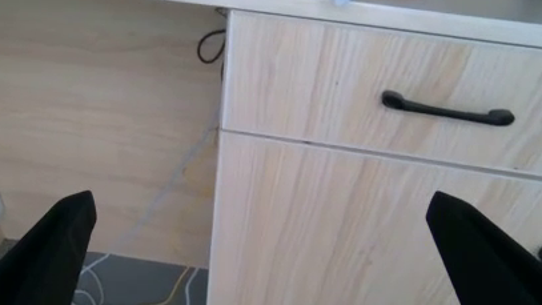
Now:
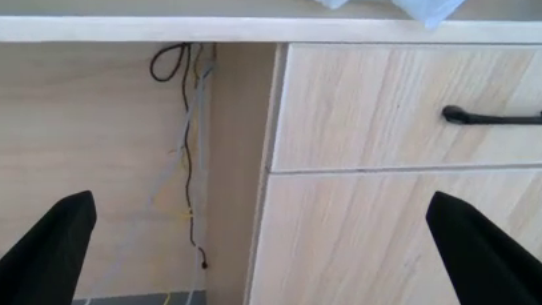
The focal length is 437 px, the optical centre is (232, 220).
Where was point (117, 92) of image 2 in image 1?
[166, 67]
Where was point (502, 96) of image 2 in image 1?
[444, 89]
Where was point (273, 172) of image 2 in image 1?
[224, 129]
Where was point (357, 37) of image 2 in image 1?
[289, 10]
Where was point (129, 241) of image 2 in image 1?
[163, 208]
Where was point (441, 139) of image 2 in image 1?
[384, 123]
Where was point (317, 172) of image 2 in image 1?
[264, 136]
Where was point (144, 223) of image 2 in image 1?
[177, 193]
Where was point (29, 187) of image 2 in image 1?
[84, 140]
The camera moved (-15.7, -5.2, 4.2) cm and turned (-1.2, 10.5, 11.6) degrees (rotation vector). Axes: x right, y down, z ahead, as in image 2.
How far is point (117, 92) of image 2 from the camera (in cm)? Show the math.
In image 1: (166, 67)
Lens distortion: small
Corrected for the turn = (166, 67) rotated by (1.2, -10.5, -11.6) degrees = (48, 74)
Shift in x = 48 − 117 = -69 px
Pixels from centre = 48 − 232 = -184 px
Depth = (focal length × move right − pixels from centre × move ahead) / shift = (437 × (-15.7) − (-184) × 4.2) / (-69) = (-6860.9 − (-772.8)) / (-69) = -6088.1 / (-69) = 88.2 cm
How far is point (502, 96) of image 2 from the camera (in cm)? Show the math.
In image 1: (444, 89)
Lens distortion: small
Corrected for the turn = (444, 89) rotated by (1.2, -10.5, -11.6) degrees = (325, 57)
Shift in x = 325 − 502 = -177 px
Pixels from centre = 325 − 232 = 93 px
Depth = (focal length × move right − pixels from centre × move ahead) / shift = (437 × (-15.7) − 93 × 4.2) / (-177) = (-6860.9 − 390.6) / (-177) = -7251.5 / (-177) = 41.0 cm
